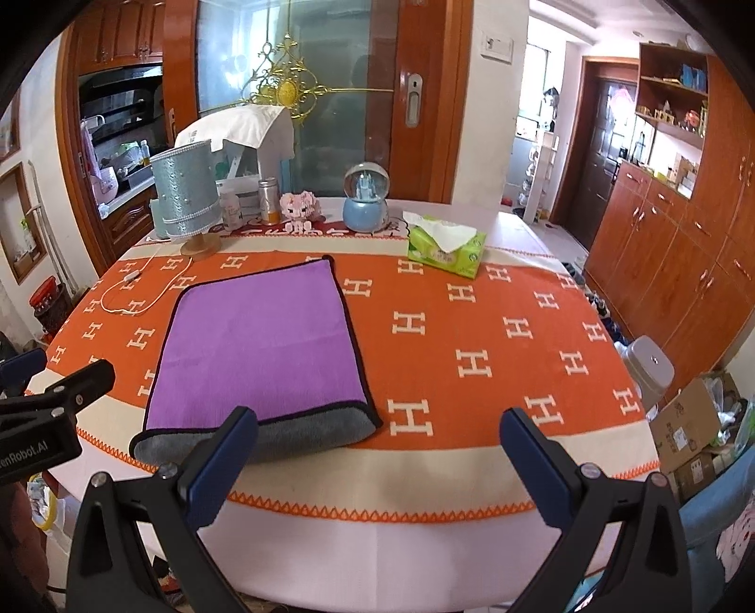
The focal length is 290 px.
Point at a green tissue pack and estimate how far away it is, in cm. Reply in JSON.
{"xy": [433, 239], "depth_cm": 48.1}
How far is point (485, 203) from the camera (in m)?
0.789
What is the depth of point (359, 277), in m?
0.490
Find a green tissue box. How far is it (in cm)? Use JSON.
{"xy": [462, 262], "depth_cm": 48.3}
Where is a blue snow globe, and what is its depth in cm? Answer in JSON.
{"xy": [365, 181], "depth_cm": 55.8}
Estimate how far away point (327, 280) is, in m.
0.467
